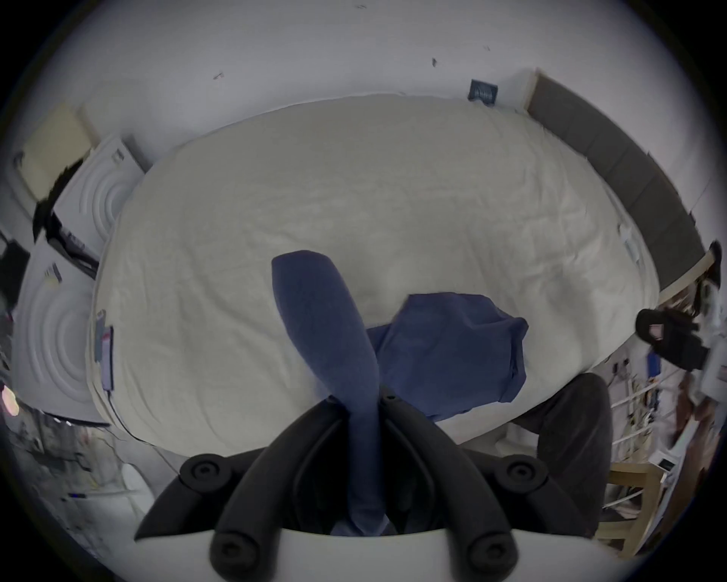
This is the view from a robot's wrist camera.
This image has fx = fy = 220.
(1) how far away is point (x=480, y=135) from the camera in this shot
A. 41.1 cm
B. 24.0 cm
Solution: A.
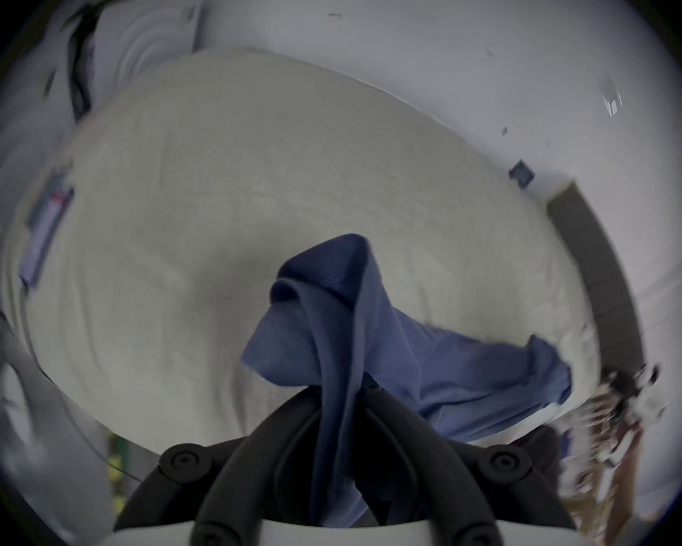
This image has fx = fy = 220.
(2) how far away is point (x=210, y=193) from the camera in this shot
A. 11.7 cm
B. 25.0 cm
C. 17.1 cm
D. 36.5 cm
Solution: B.
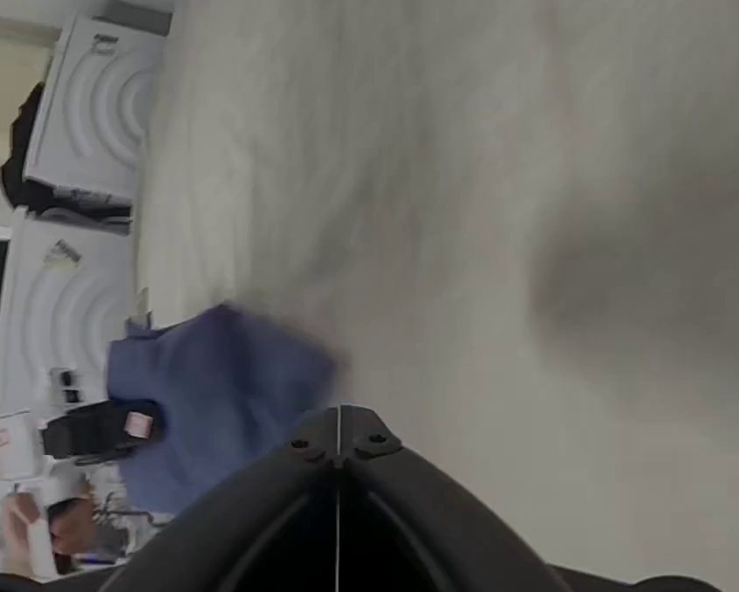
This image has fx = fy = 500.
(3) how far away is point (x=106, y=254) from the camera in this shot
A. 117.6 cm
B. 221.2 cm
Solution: A.
